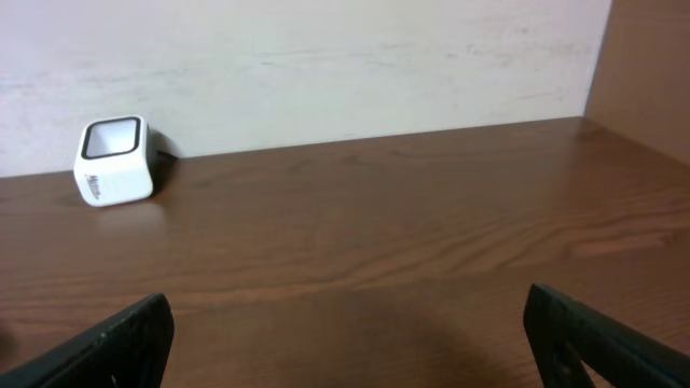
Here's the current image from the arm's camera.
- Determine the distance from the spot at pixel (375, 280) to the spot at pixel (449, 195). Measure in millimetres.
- approx 169 mm
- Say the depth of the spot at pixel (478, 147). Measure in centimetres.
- Somewhere near 54.2 cm.
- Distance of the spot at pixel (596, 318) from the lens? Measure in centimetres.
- Maybe 7.2 cm.
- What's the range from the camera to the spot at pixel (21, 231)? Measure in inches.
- Close to 17.0 in.
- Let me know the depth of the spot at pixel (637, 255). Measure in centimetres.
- Close to 32.2 cm.
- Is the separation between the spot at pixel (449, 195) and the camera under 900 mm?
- yes
